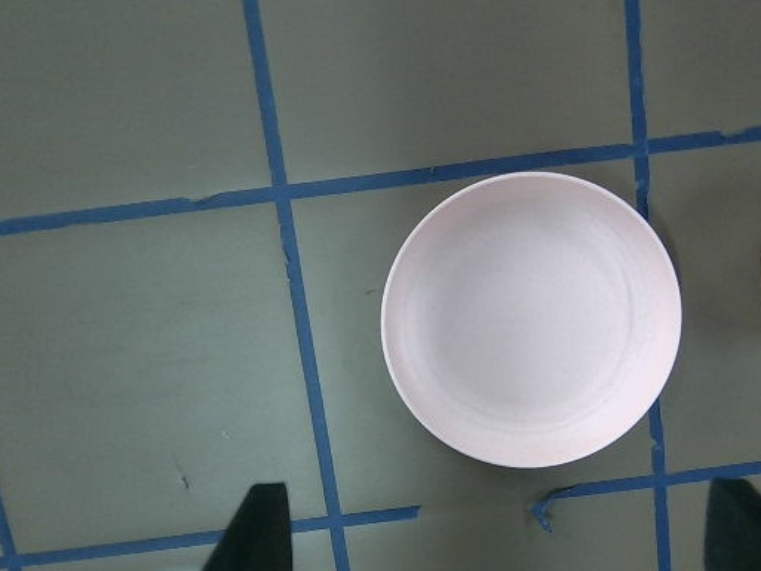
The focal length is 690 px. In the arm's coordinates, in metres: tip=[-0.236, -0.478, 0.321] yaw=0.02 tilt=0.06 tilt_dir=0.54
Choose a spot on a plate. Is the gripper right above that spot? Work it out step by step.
Plate: pixel (531, 318)
Going straight down, the gripper lands at: (451, 304)
Offset right in the image ≈ 0.055 m
Offset up in the image ≈ -0.011 m
Image right, in the arm's axes = (cos(yaw), sin(yaw)) = (cos(0.02), sin(0.02)) = (1.000, 0.020)
Image up, in the arm's axes = (-sin(yaw), cos(yaw)) = (-0.020, 1.000)
Move = offset right × image right + offset up × image up = 0.055 × (1.000, 0.020) + (-0.011) × (-0.020, 1.000) = (0.055, -0.010) m
Goal = tip + move = (-0.236, -0.478) + (0.055, -0.010) = (-0.181, -0.488) m
Distance to move = √(0.055² + (-0.010)²) = 0.056 m
Lined up (within 0.02 m)? 0.056 ≥ 0.02, so no
